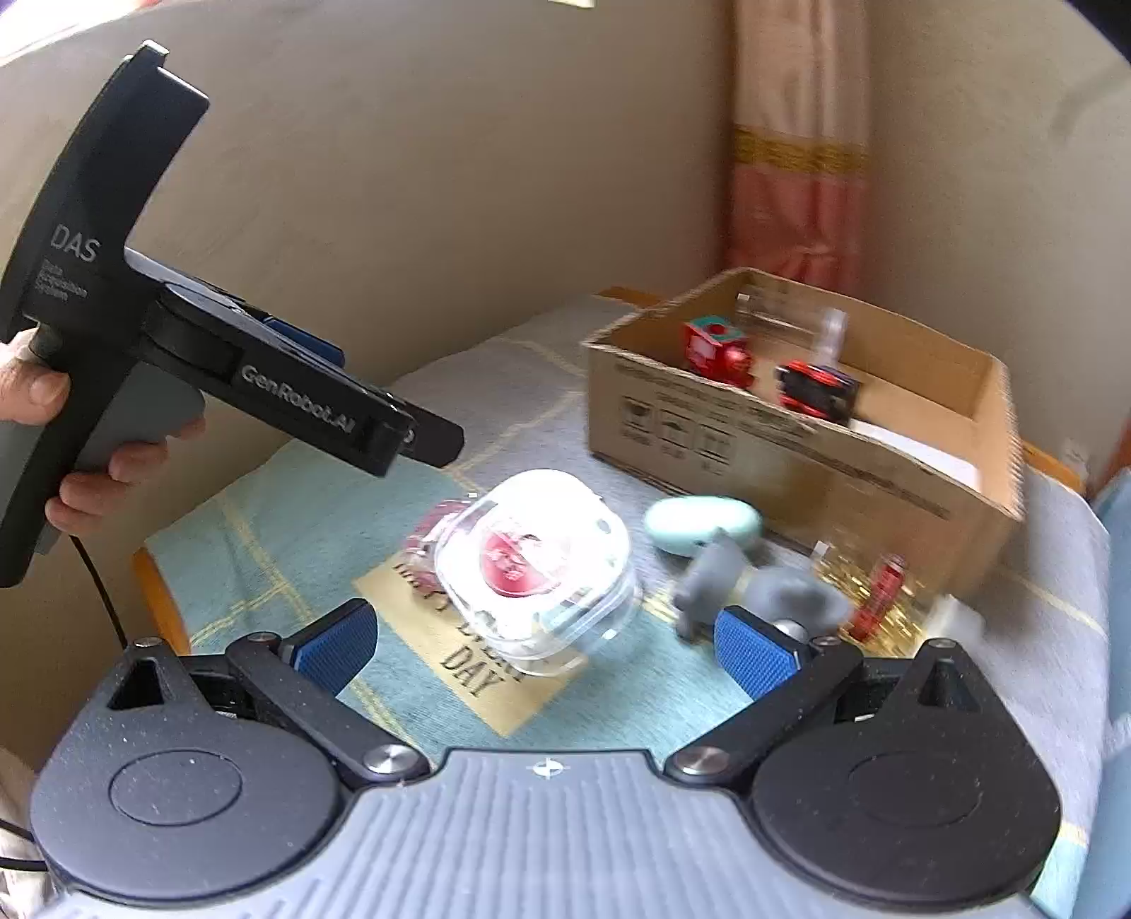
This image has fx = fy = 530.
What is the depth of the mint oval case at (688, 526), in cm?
27.2
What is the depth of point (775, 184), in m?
0.69
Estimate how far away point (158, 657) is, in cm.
7.0
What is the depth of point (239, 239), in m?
0.32
